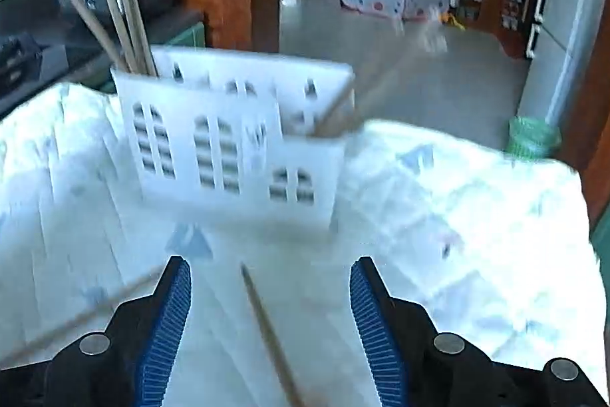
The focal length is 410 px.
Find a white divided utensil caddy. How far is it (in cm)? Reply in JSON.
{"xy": [218, 130], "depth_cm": 31.1}
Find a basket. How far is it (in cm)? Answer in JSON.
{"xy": [532, 139], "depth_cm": 157.2}
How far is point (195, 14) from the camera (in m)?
1.06
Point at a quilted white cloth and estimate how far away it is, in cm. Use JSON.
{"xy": [36, 223], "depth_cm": 37.2}
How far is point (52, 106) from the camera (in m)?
0.57
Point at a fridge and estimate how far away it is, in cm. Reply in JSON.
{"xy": [569, 0], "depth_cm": 138.5}
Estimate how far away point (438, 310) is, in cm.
29.5
